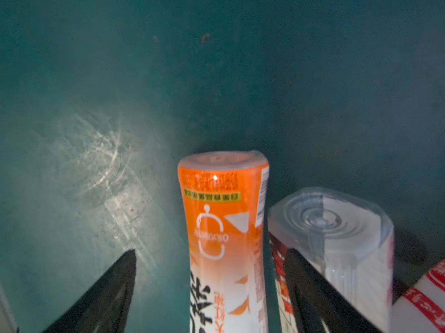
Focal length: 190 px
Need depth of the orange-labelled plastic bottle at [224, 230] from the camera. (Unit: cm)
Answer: The orange-labelled plastic bottle at [224, 230] sits about 10.5 cm away.
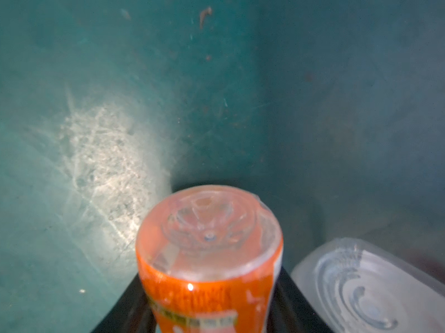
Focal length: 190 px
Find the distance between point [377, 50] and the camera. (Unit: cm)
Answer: I'd say 10.5 cm.
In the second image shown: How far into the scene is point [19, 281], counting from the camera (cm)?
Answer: Estimated at 10.5 cm.
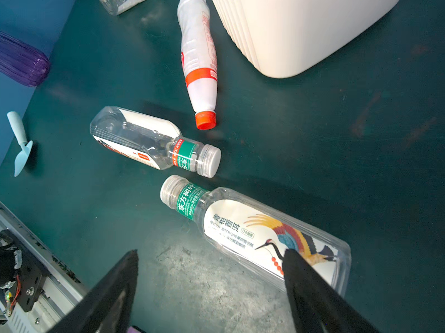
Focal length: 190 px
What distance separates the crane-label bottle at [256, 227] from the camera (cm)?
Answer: Roughly 18.5 cm from the viewpoint.
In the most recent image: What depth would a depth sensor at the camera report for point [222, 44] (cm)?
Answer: I'd estimate 31.2 cm.
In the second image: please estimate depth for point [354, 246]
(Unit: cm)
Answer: Point [354, 246] sits about 13.2 cm away.
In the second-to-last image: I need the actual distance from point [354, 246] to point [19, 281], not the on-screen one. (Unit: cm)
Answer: roughly 20.9 cm
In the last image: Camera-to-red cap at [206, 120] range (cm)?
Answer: 26.3 cm.
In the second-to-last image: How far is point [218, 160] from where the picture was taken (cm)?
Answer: That's 10.6 cm.
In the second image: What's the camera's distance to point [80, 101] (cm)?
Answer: Point [80, 101] sits about 8.5 cm away.
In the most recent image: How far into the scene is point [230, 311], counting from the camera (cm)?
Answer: Roughly 23.5 cm from the viewpoint.
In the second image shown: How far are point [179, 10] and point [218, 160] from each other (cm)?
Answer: ~7.2 cm
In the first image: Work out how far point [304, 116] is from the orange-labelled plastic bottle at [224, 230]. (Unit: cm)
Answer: It's about 11.4 cm.
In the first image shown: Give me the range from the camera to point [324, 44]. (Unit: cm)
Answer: Close to 15.4 cm.
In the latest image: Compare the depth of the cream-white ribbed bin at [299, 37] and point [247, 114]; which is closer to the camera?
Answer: That would be the cream-white ribbed bin at [299, 37].
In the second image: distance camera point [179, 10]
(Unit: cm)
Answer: Maybe 8.2 cm.
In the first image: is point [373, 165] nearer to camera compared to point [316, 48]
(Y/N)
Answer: N
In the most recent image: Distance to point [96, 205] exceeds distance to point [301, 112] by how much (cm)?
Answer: Point [96, 205] is 8.3 cm farther back.
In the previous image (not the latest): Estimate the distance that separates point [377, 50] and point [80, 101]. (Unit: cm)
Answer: Looks like 15.7 cm.
